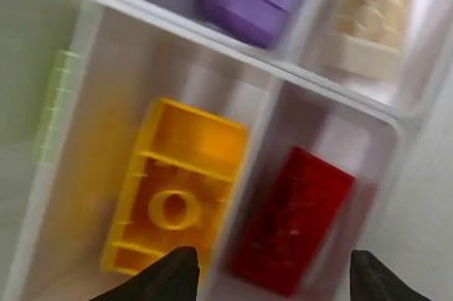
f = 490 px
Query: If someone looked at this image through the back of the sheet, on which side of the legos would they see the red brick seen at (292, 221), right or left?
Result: left
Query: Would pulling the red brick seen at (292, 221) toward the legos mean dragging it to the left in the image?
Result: yes
